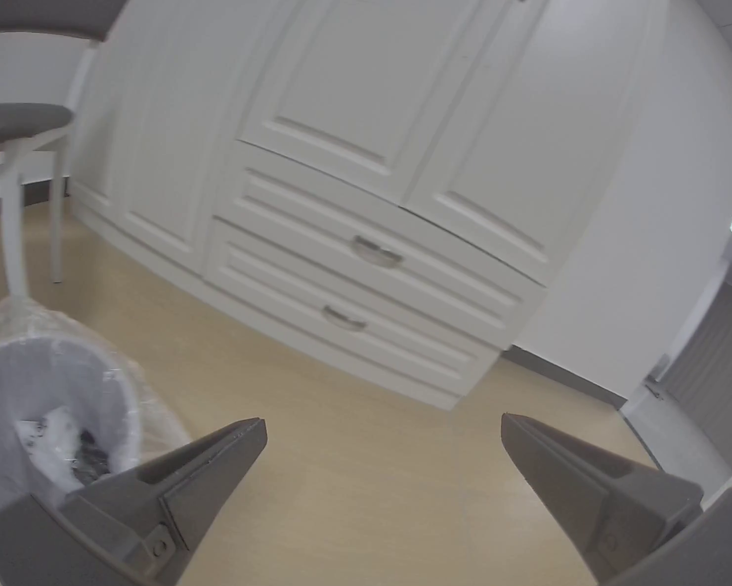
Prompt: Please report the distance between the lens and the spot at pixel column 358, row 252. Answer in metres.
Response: 0.542 metres

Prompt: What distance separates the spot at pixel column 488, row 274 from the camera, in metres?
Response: 0.521 metres

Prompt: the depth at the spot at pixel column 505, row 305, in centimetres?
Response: 54.1 centimetres

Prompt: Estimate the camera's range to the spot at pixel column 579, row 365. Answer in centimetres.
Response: 118.1 centimetres

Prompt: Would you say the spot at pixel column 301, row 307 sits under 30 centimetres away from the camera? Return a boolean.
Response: false

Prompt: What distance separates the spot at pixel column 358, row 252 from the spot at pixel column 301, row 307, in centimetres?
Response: 20.4 centimetres

